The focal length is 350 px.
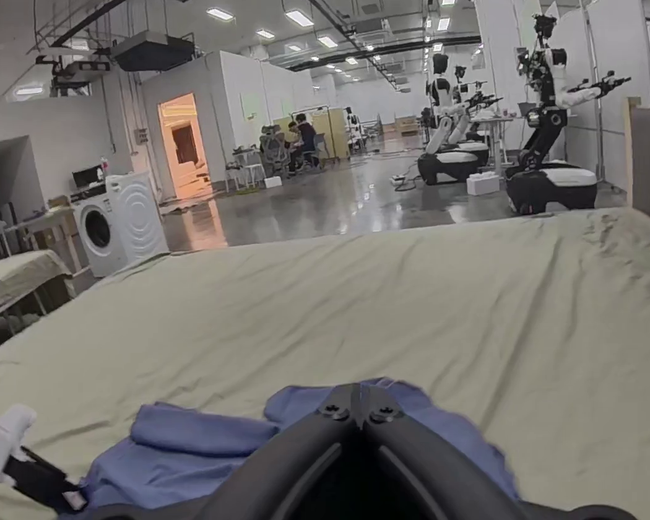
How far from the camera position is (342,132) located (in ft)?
23.798

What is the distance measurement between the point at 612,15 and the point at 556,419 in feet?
10.540

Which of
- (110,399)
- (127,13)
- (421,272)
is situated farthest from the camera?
(127,13)

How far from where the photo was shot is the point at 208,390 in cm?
51.8

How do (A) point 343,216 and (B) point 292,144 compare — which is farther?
(B) point 292,144

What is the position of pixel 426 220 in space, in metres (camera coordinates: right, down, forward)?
(0.820, -0.318, 2.770)

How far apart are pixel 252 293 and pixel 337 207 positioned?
301.3 cm

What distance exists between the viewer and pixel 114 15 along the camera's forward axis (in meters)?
5.607

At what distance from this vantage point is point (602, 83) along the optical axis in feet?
5.538

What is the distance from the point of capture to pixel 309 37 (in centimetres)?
724.6

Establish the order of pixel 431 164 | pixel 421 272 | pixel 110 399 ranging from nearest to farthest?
1. pixel 110 399
2. pixel 421 272
3. pixel 431 164

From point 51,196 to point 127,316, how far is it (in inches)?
280.69

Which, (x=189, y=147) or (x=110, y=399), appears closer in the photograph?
(x=110, y=399)

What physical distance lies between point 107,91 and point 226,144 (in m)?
3.215

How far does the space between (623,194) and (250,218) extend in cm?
400.6

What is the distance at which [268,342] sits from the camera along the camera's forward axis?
0.631 meters

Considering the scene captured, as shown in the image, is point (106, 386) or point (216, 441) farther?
point (106, 386)

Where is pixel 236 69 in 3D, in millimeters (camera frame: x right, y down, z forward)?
(-2038, -4140, 6898)

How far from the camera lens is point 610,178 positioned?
248.1 centimetres

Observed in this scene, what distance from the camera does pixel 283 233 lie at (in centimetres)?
324.1

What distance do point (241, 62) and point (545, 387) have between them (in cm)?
831.6

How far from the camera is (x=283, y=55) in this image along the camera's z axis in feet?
24.752

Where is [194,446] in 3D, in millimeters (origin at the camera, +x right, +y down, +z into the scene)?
(-173, 240, 400)
